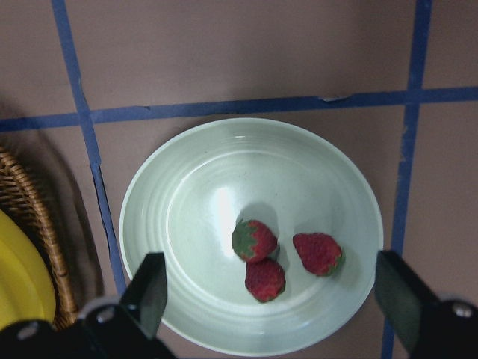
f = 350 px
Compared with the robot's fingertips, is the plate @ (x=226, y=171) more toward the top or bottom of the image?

Top.

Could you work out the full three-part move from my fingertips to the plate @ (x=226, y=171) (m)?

Left by 0.027 m, up by 0.022 m and forward by 0.106 m.

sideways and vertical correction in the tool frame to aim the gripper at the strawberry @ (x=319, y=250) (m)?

Right by 0.041 m and down by 0.034 m.

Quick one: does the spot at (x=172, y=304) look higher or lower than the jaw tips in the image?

Lower.

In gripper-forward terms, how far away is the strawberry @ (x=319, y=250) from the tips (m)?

0.092 m.

